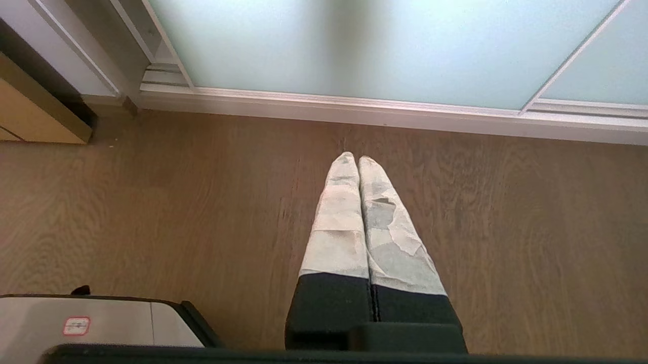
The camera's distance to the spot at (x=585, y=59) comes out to 629 millimeters.
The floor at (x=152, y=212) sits 747 millimeters from the camera.
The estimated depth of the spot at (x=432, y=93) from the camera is 756 millimeters.
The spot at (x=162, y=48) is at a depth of 842 millimeters.
